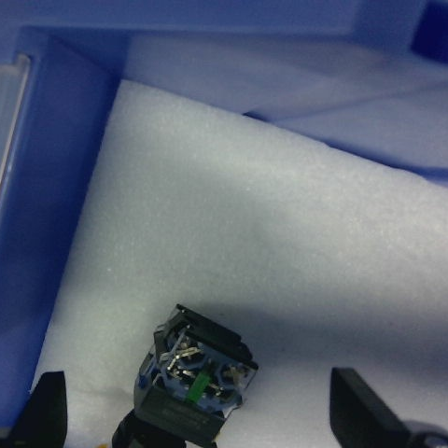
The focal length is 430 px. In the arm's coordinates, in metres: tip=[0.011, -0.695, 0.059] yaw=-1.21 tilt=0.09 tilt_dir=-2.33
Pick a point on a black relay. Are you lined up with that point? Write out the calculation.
Black relay: at (201, 372)
Going straight down, the gripper lands at: (194, 380)
Gap right in the picture ≈ 0.002 m
Gap up in the picture ≈ 0.002 m
Picture right, in the arm's axes = (cos(yaw), sin(yaw)) = (cos(-1.21), sin(-1.21)) = (0.353, -0.936)
Picture up, in the arm's axes = (-sin(yaw), cos(yaw)) = (0.936, 0.353)
Move = gap right · picture right + gap up · picture up = 0.002 · (0.353, -0.936) + 0.002 · (0.936, 0.353) = (0.003, -0.001) m
Goal = tip + move = (0.011, -0.695) + (0.003, -0.001) = (0.014, -0.696) m
Distance to move = √(0.003² + (-0.001)²) = 0.003 m
Lined up (within 0.02 m)? 0.003 < 0.02, so yes
